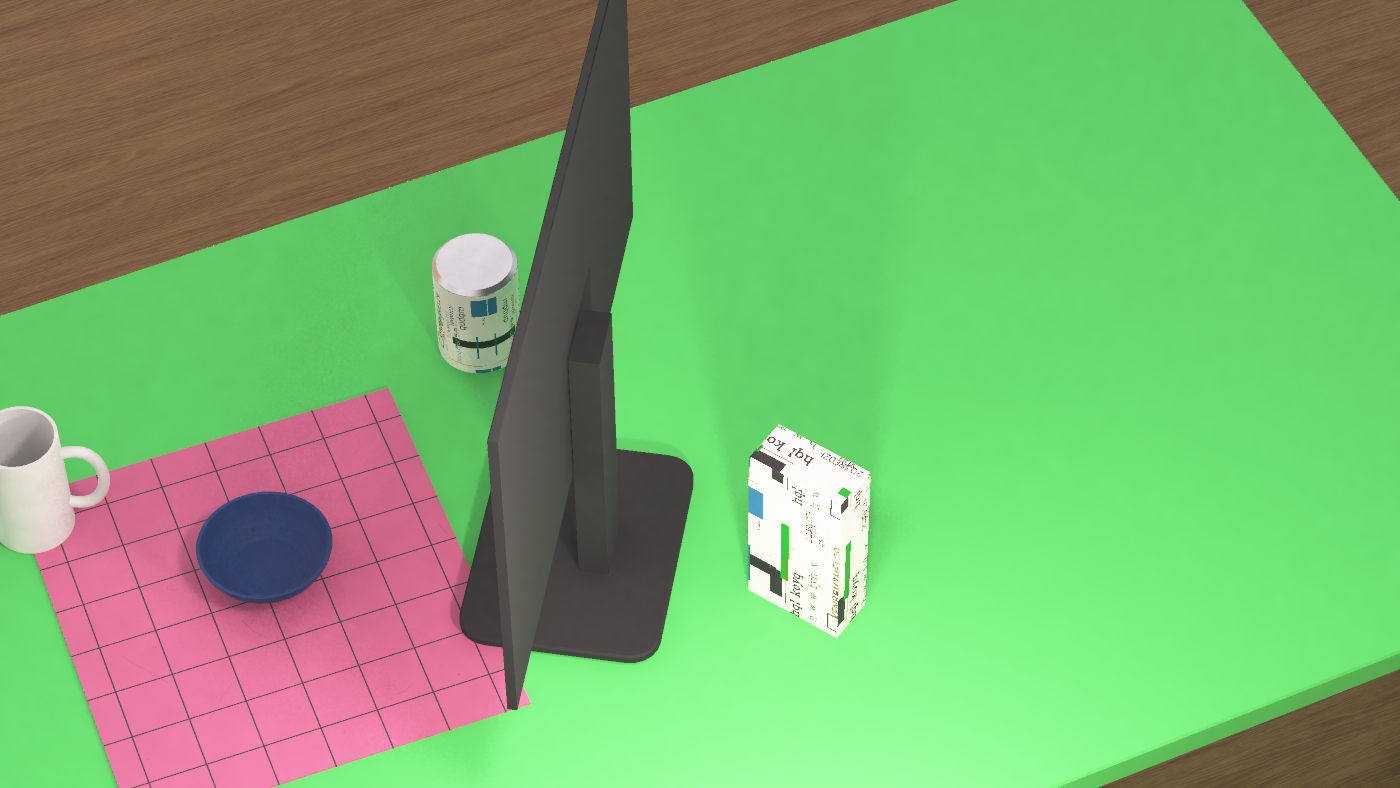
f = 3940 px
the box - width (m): 0.10
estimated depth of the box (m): 3.19
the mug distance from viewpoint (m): 3.27
